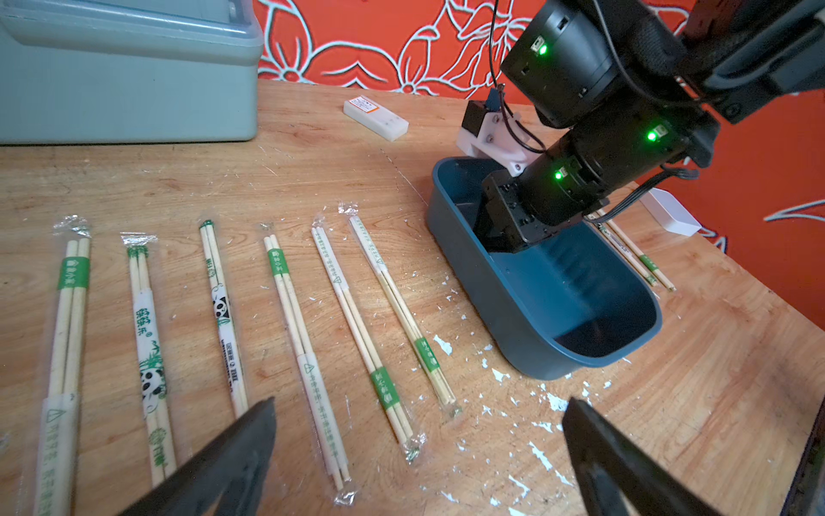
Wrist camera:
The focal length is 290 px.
| the teal storage box near x=118, y=70 left/right from fingers | Left: 25.6cm |
| the teal storage box near x=118, y=70 offset above or below gripper aim (wrist camera) | Up: 10.5cm |
| estimated depth of the teal storage box near x=118, y=70 | 24.7cm |
